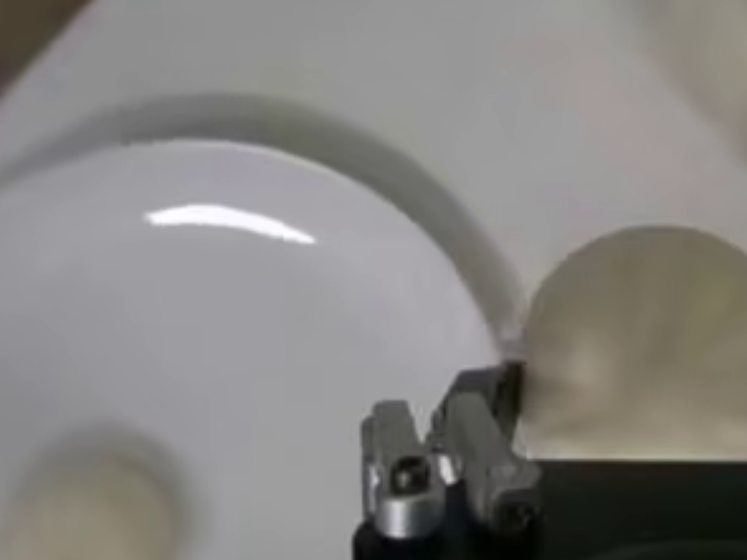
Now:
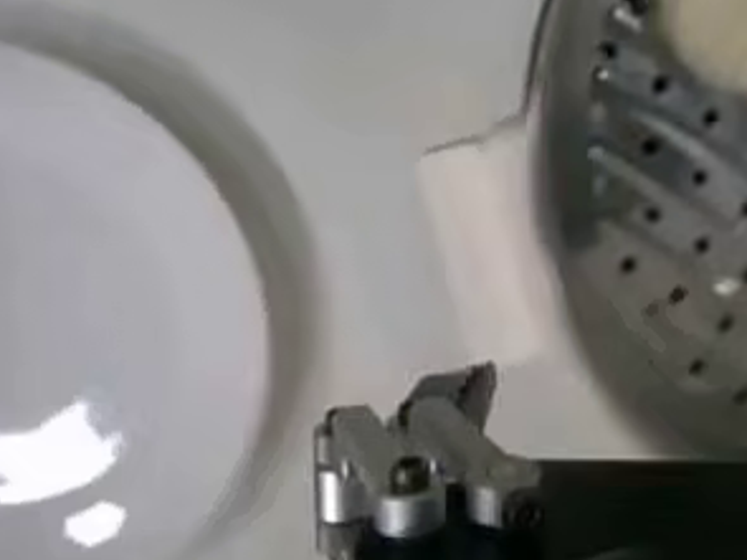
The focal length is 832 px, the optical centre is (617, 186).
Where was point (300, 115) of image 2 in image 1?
[420, 112]
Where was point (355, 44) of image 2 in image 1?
[443, 26]
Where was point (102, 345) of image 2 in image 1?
[328, 407]
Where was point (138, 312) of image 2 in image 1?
[349, 360]
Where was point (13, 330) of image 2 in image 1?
[239, 430]
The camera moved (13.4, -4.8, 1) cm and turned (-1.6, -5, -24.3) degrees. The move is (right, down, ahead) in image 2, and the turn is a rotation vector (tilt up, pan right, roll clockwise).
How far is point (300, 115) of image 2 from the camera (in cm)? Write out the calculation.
In image 1: (420, 112)
Lens distortion: small
With the camera's turn undone = (420, 112) rotated by (1.6, 5, 24.3) degrees = (544, 32)
Shift in x = 544 - 300 = 244 px
Pixels from centre = 544 - 617 = -73 px
Depth = (focal length × move right - pixels from centre × move ahead) / shift = (832 × 13.4 - (-73) × 1) / 244 = (11148.8 - (-73)) / 244 = 11221.8 / 244 = 46.0 cm
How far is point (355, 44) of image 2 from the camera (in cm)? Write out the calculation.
In image 1: (443, 26)
Lens distortion: small
With the camera's turn undone = (443, 26) rotated by (1.6, 5, 24.3) degrees = (600, -38)
Shift in x = 600 - 355 = 245 px
Pixels from centre = 600 - 617 = -17 px
Depth = (focal length × move right - pixels from centre × move ahead) / shift = (832 × 13.4 - (-17) × 1) / 245 = (11148.8 - (-17)) / 245 = 11165.8 / 245 = 45.6 cm
